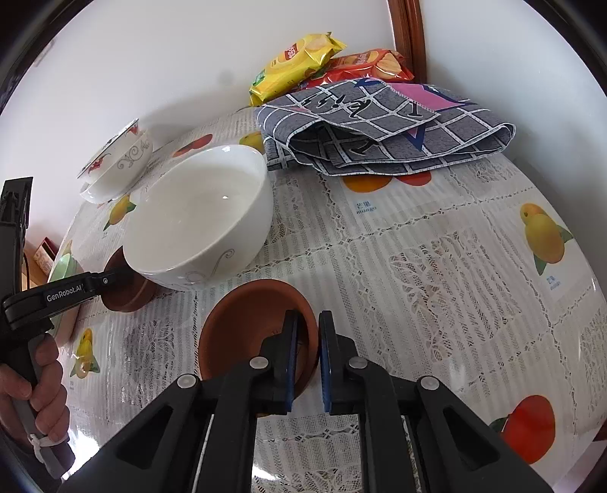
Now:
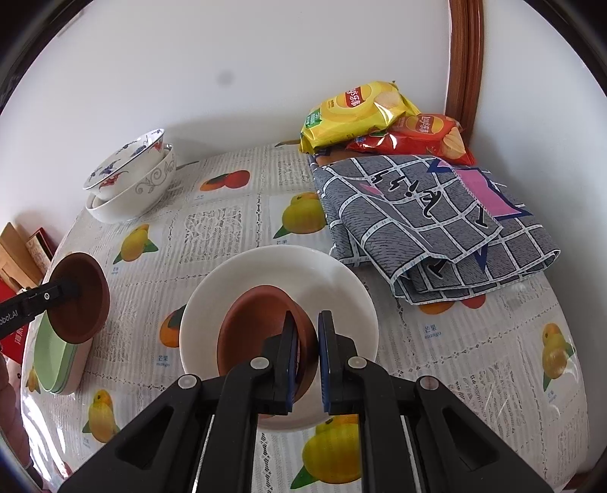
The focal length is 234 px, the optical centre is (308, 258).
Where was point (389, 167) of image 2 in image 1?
[317, 91]
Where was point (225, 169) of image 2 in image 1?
[194, 138]
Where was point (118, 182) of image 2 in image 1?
[103, 164]
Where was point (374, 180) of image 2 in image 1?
[303, 104]
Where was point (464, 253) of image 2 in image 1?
[390, 134]
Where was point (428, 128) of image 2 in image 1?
[364, 61]
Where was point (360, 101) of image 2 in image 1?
[296, 52]
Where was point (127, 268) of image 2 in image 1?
[114, 229]
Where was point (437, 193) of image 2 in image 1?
[366, 101]
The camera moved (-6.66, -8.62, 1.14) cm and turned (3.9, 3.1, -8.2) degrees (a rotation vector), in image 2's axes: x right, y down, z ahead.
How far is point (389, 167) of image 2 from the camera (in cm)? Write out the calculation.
Match in image 1: (317, 91)
Lens distortion: too large to triangulate
Depth by eye: about 24.7 cm
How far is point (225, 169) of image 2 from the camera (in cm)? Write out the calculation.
Match in image 1: (194, 138)
Lens distortion: too large to triangulate
Depth by eye: about 37.0 cm
